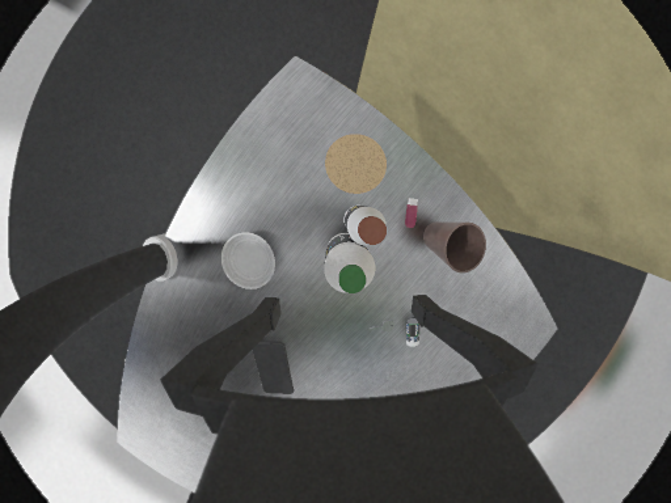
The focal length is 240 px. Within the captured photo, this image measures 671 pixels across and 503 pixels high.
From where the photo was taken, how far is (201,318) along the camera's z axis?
0.419 meters

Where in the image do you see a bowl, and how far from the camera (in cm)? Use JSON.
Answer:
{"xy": [248, 261], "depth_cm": 38.9}

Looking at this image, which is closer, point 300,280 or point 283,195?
point 283,195

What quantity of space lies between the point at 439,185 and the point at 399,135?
10.9cm

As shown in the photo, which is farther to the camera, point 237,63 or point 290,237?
point 237,63

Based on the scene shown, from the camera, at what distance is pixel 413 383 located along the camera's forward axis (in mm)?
460

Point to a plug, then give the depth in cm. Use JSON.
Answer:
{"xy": [410, 212], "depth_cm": 36.8}

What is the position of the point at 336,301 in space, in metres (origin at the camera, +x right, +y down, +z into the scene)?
(0.001, 0.089, 0.411)

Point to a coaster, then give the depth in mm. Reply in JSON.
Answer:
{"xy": [355, 164], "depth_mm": 357}

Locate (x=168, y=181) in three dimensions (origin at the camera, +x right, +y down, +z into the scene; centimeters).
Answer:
(-96.7, -40.6, 109.1)

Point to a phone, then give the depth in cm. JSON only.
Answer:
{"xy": [273, 367], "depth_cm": 43.4}

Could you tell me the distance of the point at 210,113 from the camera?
1.016 m

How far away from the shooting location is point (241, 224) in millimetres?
379

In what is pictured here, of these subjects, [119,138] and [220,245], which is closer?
[220,245]

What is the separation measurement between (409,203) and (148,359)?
72.8cm

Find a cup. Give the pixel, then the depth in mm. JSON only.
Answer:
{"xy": [459, 244], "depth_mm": 349}

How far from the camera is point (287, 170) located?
0.362m

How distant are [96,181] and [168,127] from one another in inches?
32.22

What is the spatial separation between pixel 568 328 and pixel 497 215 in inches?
70.11

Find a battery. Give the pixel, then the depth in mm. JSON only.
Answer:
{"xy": [412, 332], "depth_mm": 401}

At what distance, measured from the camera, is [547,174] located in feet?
1.450

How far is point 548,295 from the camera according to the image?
1.292 metres

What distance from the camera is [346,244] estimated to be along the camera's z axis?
0.289m
